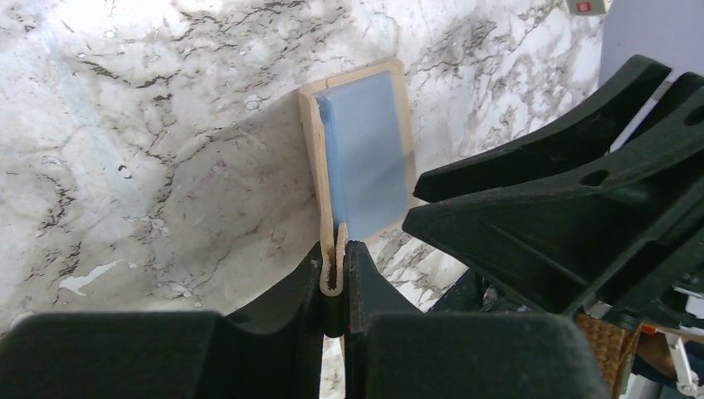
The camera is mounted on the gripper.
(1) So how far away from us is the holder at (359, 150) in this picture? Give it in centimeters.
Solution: about 21.2 centimeters
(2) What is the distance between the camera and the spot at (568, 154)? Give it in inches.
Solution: about 6.9 inches
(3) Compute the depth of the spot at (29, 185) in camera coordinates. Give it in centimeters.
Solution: about 11.8 centimeters
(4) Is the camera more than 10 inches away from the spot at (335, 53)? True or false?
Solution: false
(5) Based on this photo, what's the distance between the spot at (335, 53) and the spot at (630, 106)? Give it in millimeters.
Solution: about 142 millimeters
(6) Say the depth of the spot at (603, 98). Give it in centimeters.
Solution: about 16.4 centimeters
